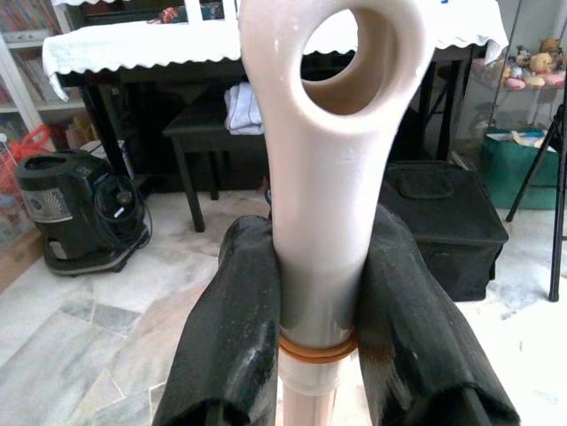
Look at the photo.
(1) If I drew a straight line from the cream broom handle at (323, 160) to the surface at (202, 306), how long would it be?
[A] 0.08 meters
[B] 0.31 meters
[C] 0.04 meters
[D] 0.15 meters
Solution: C
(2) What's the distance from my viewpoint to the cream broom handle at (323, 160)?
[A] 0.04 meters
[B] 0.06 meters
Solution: B
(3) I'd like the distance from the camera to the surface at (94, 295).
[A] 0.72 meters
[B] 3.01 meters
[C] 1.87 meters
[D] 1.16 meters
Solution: D
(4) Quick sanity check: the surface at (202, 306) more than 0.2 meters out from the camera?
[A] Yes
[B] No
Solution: B
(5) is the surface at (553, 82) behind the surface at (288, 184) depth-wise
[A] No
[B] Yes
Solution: B
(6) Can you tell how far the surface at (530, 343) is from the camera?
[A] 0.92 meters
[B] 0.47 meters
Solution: A
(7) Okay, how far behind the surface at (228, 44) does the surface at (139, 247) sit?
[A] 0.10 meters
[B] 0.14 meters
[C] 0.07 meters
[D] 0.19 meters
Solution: D
